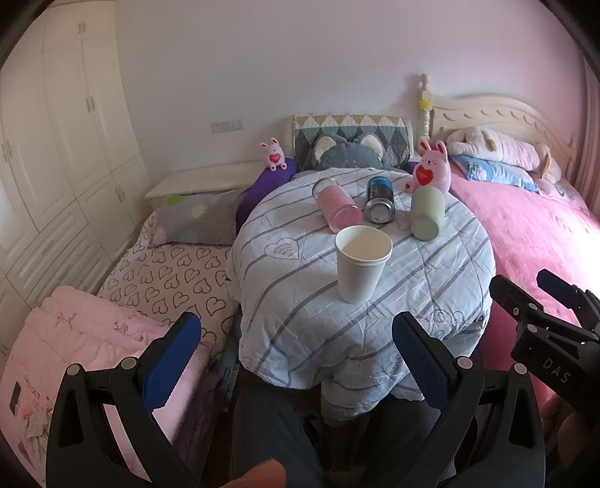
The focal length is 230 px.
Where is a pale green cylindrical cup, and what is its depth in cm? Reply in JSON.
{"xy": [428, 216], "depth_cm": 36.5}
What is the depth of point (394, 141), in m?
1.10
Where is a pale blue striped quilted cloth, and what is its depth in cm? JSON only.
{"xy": [300, 300], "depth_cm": 33.4}
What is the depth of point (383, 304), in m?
0.31
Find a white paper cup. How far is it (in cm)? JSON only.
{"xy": [362, 268], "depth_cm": 26.2}
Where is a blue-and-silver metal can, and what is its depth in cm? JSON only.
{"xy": [380, 199], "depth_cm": 42.6}
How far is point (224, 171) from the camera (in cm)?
152.1
